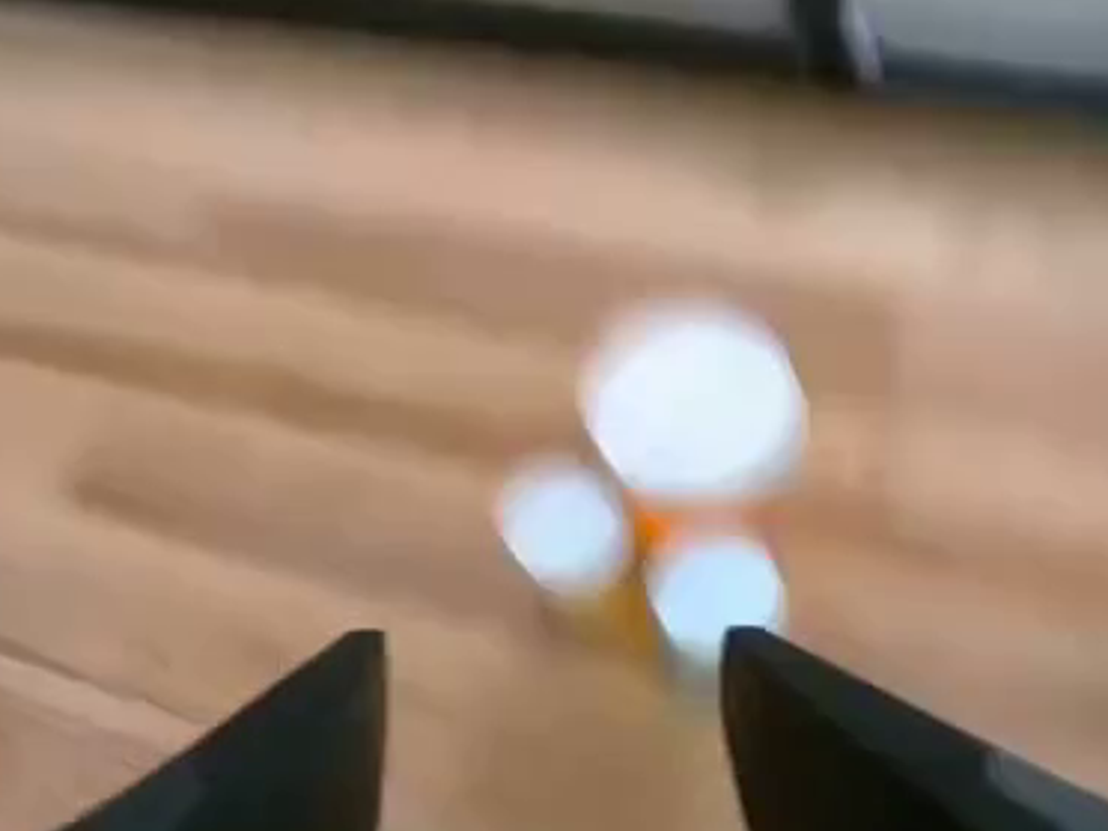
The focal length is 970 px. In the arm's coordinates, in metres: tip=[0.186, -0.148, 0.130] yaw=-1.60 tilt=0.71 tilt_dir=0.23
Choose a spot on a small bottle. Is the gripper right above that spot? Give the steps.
Small bottle: at (716, 591)
Spot straight below the gripper: (642, 748)
Offset right in the image ~ 0.019 m
Offset up in the image ~ 0.030 m
Image right, in the arm's axes = (cos(yaw), sin(yaw)) = (cos(-1.60), sin(-1.60)) = (-0.029, -1.000)
Image up, in the arm's axes = (-sin(yaw), cos(yaw)) = (1.000, -0.029)
Move = offset right * image right + offset up * image up = 0.019 * (-0.029, -1.000) + 0.030 * (1.000, -0.029) = (0.029, -0.020) m
New position = tip + move = (0.186, -0.148) + (0.029, -0.020) = (0.215, -0.168) m
Length of the move = sqrt(0.029**2 + (-0.020)**2) = 0.035 m
Lined up (within 0.02 m)? 0.035 >= 0.02, so no
